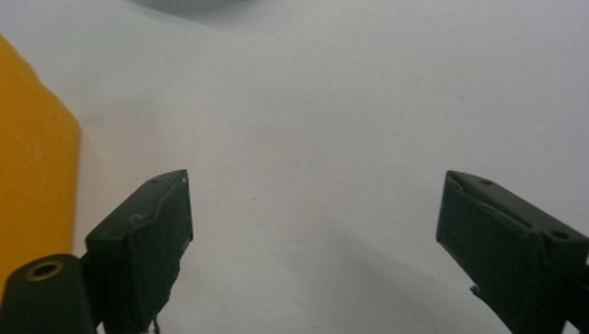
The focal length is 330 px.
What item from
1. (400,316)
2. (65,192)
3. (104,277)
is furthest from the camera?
(65,192)

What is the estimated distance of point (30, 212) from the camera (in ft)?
0.392

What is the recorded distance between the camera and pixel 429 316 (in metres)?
0.122

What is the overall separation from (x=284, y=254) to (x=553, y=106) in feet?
0.514

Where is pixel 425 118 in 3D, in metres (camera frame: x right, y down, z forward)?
(0.067, -0.025, 0.171)

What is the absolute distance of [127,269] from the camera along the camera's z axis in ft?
0.210

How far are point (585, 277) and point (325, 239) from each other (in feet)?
0.288

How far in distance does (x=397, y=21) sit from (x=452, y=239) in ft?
0.562

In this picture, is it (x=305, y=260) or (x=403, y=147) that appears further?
(x=403, y=147)

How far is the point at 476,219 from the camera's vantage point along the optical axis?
79mm

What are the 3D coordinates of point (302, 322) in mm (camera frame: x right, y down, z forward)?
(3, 59, 123)

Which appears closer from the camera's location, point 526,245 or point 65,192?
point 526,245

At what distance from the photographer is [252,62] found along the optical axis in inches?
7.90

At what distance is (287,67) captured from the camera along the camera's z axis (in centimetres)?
19.7

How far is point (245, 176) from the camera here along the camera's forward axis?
6.23 inches

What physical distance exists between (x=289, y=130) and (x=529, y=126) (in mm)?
120

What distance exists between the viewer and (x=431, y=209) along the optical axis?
0.145m

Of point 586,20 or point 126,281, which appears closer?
point 126,281

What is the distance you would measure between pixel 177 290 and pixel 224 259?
0.022 metres

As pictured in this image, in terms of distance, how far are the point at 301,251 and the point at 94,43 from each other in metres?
0.201

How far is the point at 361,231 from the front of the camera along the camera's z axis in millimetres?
141

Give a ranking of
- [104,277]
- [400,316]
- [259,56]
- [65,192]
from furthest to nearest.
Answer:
[259,56]
[65,192]
[400,316]
[104,277]

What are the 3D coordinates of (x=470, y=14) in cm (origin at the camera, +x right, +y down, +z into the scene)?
(11.4, -9.9, 21.4)
